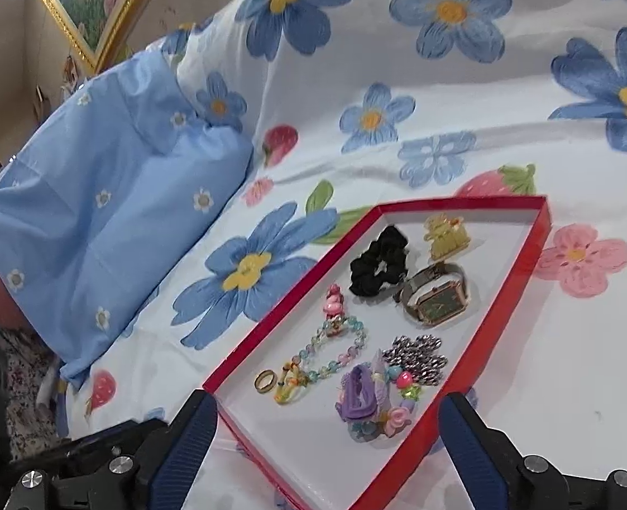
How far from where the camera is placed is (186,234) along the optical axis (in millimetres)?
670

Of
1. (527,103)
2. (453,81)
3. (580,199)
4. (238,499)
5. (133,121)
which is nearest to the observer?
(238,499)

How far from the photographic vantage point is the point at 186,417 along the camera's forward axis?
0.089 metres

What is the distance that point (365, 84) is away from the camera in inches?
20.85

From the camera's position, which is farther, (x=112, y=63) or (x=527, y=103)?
(x=112, y=63)

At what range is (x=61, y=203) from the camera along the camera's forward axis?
647 mm

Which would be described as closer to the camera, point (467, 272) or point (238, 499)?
point (238, 499)

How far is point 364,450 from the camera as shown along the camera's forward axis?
183mm

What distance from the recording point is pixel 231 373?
0.313 meters

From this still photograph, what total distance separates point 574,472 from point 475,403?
0.073 meters

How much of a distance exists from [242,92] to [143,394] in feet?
2.057

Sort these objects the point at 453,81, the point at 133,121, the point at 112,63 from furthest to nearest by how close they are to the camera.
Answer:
the point at 112,63 > the point at 133,121 > the point at 453,81

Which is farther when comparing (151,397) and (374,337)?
(151,397)

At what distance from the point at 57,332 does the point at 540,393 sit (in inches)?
32.37

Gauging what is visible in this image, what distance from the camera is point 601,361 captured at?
0.136m

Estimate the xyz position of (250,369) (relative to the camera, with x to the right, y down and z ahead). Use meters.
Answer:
(-0.062, 0.109, 0.316)

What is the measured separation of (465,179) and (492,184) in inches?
1.79

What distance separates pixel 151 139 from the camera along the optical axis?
803mm

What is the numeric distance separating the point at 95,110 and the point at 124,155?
0.174m

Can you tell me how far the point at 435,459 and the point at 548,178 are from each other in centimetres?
27.8

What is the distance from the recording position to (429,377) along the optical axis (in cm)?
19.9

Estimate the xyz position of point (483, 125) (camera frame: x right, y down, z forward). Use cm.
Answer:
(21.1, -17.0, 37.7)

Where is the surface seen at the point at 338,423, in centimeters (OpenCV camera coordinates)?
(1.7, 11.4, 21.3)
